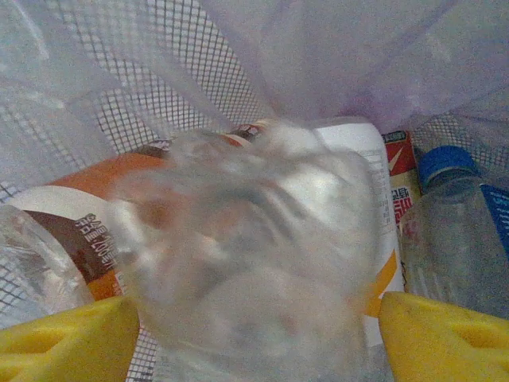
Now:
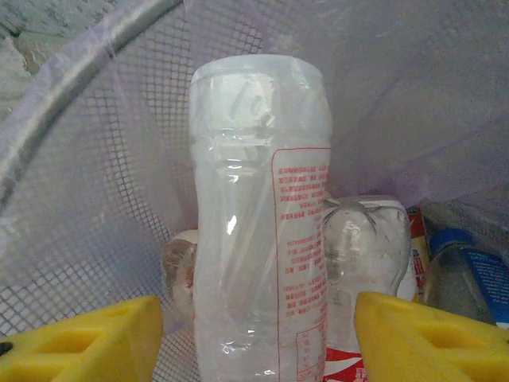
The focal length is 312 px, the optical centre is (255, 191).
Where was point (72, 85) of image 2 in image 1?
out of view
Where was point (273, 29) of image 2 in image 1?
out of view
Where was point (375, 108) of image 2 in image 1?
out of view
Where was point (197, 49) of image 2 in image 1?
out of view
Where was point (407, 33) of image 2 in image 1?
out of view
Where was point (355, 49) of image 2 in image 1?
out of view
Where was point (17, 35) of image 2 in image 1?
out of view
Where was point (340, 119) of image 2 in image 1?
out of view
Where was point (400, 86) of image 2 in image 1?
out of view
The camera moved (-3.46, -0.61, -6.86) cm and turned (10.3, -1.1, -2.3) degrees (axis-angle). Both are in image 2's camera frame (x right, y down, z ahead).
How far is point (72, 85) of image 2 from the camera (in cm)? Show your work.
Match in image 1: out of view, so can't triangulate
Depth by eye ≈ 10.7 cm
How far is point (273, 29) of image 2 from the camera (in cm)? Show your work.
Match in image 1: out of view, so can't triangulate
Depth by eye ≈ 12.4 cm
